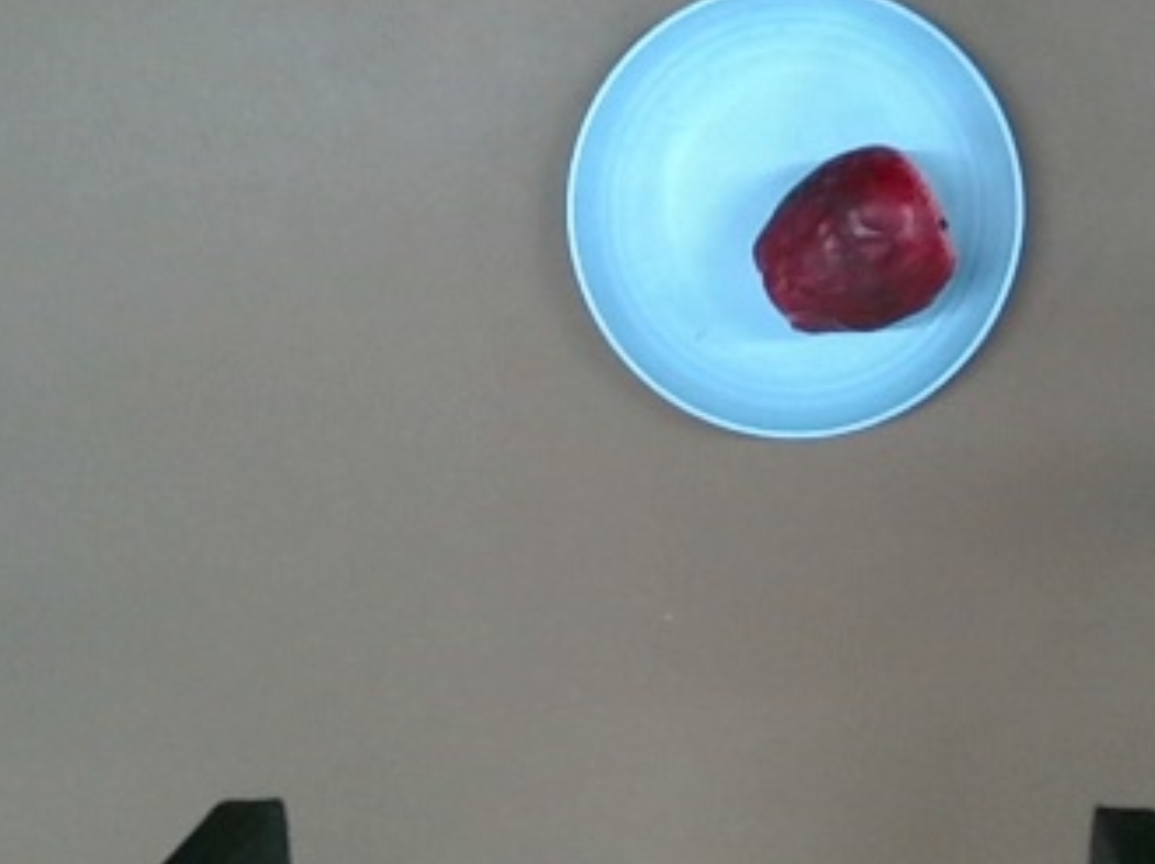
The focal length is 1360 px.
When carrying the light blue round plate near <768, 78> past obstacles, does the arm need less clearance than with the dark red apple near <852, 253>?
=> No.
Would a photo of the light blue round plate near <768, 78> taken from the same distance as one of the dark red apple show it smaller?
=> No.
